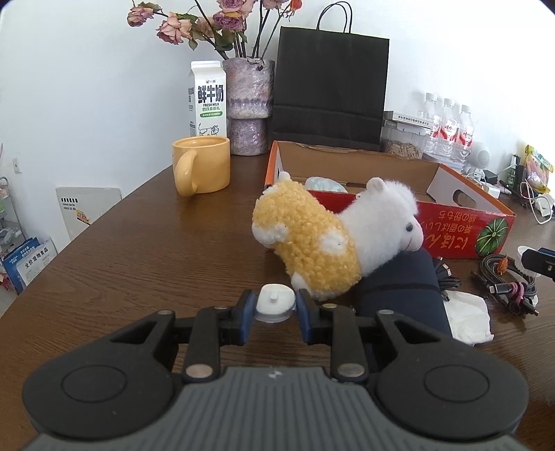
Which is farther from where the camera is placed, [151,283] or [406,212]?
[151,283]

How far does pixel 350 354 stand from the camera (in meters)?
0.067

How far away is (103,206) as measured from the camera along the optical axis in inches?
33.71

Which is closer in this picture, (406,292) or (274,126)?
(406,292)

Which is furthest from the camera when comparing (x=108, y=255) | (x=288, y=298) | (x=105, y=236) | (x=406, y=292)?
(x=105, y=236)

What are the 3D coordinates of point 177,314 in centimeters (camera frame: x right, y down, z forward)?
(-7.8, 6.5, 18.8)

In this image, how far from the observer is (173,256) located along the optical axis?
9.94 inches

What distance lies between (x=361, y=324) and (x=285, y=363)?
87 millimetres

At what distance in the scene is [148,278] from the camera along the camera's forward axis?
0.220 metres

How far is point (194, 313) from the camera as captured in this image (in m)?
0.190

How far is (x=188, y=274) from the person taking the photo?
0.756ft

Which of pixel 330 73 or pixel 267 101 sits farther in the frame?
pixel 267 101

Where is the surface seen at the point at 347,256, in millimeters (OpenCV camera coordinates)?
(49, 17, 171)

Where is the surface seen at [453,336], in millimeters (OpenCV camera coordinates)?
(140, 82, 157)

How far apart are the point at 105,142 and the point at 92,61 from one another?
31.8cm

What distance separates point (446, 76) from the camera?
0.521 m

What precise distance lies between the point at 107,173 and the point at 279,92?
0.687m

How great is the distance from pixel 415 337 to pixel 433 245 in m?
0.220

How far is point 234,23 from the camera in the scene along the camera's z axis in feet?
1.283

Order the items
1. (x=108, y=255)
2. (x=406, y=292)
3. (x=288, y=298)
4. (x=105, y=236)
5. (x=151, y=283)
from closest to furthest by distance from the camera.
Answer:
(x=288, y=298), (x=406, y=292), (x=151, y=283), (x=108, y=255), (x=105, y=236)

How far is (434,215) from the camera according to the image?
23.4 centimetres

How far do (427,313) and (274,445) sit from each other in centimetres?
15.1

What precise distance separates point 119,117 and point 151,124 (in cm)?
13.6
